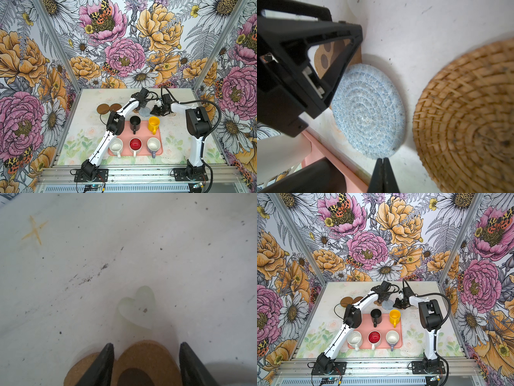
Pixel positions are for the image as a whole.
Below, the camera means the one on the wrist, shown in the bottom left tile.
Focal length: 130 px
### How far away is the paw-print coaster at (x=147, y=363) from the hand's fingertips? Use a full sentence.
The paw-print coaster at (x=147, y=363) is located 0.012 metres from the end effector's fingertips.

